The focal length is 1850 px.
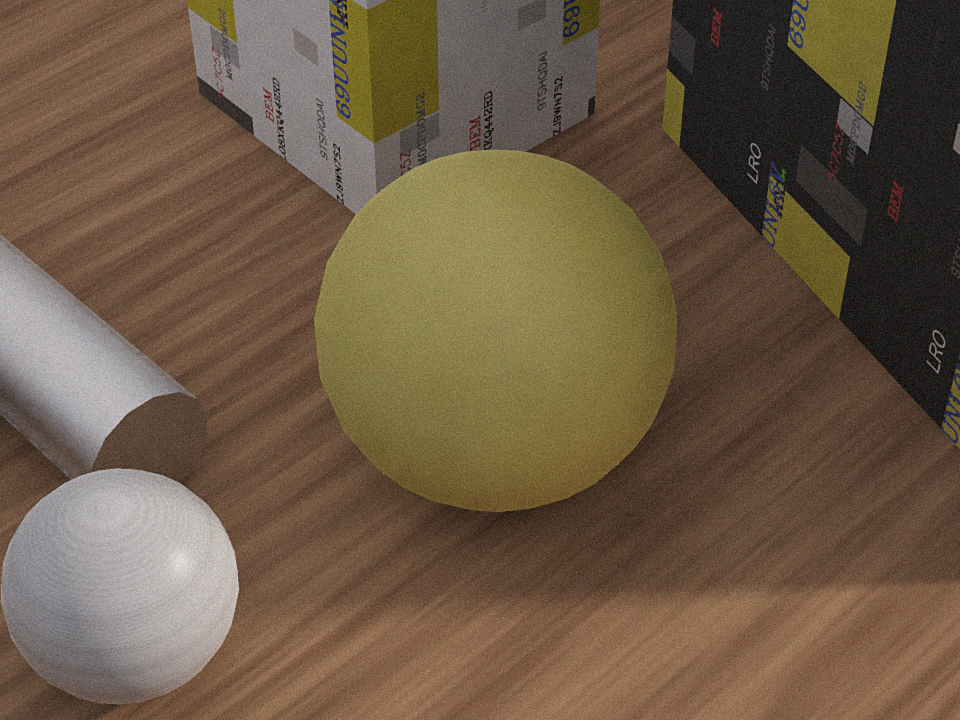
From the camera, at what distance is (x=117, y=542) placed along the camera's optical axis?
299 mm

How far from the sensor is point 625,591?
13.41 inches

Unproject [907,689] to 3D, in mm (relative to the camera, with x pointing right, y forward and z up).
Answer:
(75, 325, -58)

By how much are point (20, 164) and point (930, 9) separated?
0.215 meters

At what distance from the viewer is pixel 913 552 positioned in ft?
1.139

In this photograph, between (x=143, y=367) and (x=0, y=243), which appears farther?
(x=0, y=243)

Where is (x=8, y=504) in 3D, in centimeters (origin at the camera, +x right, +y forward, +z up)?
(-9.1, 35.6, -2.8)

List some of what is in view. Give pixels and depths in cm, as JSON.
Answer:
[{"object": "ball", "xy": [496, 330], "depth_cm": 30.9}]

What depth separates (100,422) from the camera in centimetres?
33.8

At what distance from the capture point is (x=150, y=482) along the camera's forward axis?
310 mm

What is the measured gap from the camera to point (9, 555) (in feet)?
1.010

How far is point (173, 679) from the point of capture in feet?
1.010

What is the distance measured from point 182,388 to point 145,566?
5.8 centimetres

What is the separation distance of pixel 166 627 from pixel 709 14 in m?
0.186

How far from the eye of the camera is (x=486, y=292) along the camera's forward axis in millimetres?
310

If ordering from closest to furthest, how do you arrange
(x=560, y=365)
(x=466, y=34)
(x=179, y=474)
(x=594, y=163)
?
(x=560, y=365), (x=179, y=474), (x=466, y=34), (x=594, y=163)

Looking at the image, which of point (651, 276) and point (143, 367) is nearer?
point (651, 276)

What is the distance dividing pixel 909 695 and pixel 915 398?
0.073 metres
